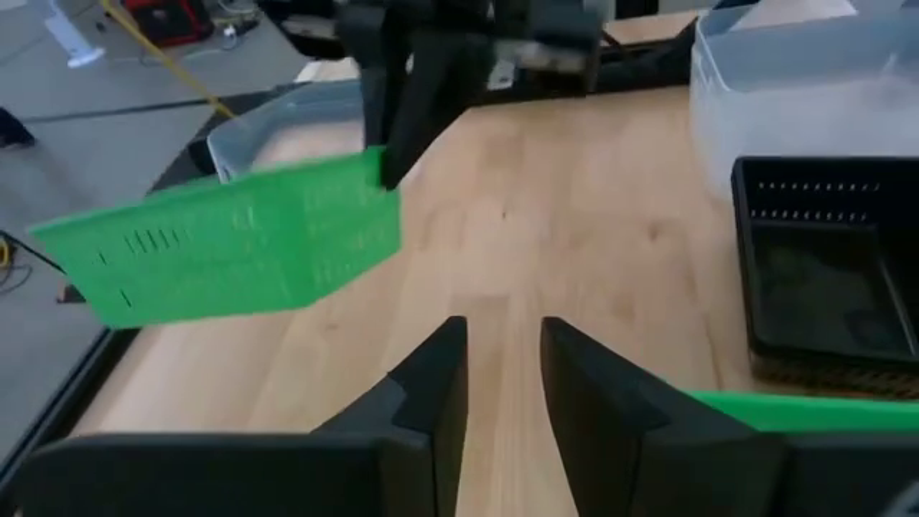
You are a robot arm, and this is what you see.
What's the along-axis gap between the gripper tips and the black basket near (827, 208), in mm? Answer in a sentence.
The along-axis distance from the fingertips to the black basket near (827, 208) works out to 229 mm.
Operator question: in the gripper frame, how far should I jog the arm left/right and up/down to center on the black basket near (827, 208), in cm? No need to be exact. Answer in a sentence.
In the gripper's own frame, pointing the fingers straight at the black basket near (827, 208) calls for a shift of 25 cm to the right and 2 cm down.
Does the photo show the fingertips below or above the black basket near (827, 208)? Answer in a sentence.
In the photo, the fingertips are below the black basket near (827, 208).
